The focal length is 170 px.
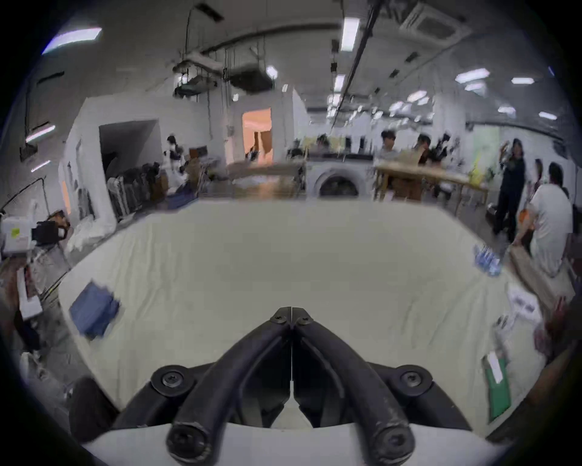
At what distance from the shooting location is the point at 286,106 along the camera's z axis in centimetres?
499.1

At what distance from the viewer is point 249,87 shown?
166.66 inches

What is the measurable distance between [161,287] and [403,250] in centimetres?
75.7

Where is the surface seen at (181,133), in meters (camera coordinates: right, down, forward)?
(-3.373, -3.072, 4.010)

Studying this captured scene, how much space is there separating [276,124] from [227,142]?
73.13 inches

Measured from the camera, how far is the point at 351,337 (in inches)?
10.70

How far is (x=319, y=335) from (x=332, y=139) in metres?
7.798

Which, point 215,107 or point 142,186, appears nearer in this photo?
point 142,186

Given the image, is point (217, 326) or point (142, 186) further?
point (142, 186)

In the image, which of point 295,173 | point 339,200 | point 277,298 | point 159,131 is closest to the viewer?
point 277,298

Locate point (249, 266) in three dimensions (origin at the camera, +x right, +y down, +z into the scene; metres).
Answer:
(-0.117, 0.095, 0.477)

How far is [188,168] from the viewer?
394.7 cm

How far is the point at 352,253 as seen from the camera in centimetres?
50.9

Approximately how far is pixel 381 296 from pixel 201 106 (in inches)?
276.45

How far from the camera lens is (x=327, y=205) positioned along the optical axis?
91.7 cm

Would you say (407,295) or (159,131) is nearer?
(407,295)

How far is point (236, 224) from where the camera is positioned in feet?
2.409

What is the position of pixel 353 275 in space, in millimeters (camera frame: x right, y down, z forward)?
(163, 112, 423)

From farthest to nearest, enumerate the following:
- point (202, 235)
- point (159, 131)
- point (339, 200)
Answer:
point (159, 131) → point (339, 200) → point (202, 235)

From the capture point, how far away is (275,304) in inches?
14.06

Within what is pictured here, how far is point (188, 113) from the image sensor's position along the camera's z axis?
4.055 m

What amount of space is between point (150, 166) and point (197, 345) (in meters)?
5.107

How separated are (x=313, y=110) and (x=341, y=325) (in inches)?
312.45
